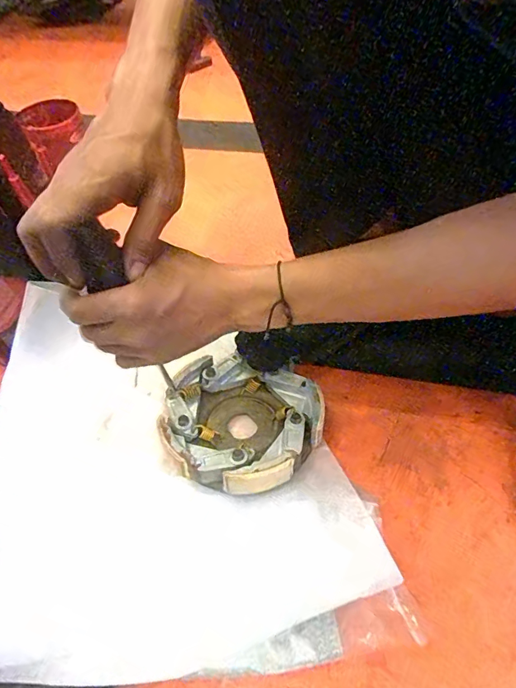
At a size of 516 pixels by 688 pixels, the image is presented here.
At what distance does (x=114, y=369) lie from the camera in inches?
17.78

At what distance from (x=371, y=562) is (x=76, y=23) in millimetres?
1403

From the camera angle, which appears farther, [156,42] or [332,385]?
[332,385]

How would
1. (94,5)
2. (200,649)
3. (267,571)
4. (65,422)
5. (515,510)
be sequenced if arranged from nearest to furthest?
1. (200,649)
2. (267,571)
3. (515,510)
4. (65,422)
5. (94,5)

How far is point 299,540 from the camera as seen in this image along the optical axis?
0.32 m

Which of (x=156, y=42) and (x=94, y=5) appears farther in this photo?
(x=94, y=5)

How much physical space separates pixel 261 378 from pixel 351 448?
0.351 feet

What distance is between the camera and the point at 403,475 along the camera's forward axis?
0.37m

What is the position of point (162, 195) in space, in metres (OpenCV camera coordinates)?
(-0.062, -0.096, 0.284)

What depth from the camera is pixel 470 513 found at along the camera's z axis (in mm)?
349

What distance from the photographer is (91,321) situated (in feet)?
0.96

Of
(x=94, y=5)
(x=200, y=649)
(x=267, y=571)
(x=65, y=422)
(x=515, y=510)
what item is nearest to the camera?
(x=200, y=649)

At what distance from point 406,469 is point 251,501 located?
13.9cm

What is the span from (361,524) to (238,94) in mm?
719

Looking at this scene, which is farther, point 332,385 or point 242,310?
point 332,385

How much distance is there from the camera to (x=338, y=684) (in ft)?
0.95

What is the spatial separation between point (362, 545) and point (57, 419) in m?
0.30

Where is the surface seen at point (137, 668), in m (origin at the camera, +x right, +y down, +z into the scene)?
(-0.076, 0.205, 0.271)

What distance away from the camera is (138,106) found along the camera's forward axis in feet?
0.94

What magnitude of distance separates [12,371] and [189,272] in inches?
9.62

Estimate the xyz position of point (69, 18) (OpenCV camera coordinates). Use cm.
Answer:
(-49.1, -84.8, 114.6)

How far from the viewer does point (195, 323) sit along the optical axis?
30.6cm

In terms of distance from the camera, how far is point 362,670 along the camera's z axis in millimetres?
293
